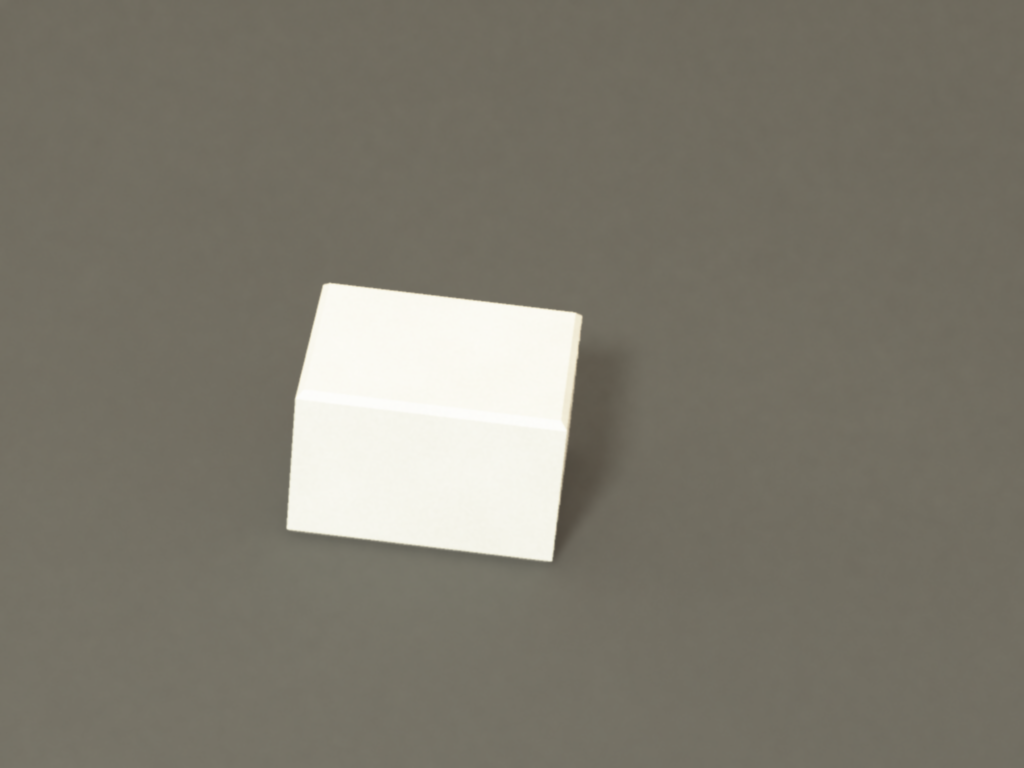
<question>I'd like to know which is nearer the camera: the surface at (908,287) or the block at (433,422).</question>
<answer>block at (433,422)</answer>
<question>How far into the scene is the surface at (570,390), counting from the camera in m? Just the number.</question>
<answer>0.653</answer>
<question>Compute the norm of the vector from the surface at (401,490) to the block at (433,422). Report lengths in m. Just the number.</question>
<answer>0.015</answer>
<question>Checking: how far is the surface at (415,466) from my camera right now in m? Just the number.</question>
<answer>0.650</answer>
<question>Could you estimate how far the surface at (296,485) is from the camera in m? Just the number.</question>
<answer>0.654</answer>
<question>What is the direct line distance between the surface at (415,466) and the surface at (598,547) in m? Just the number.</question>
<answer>0.038</answer>
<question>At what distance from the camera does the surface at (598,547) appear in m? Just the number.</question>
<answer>0.665</answer>
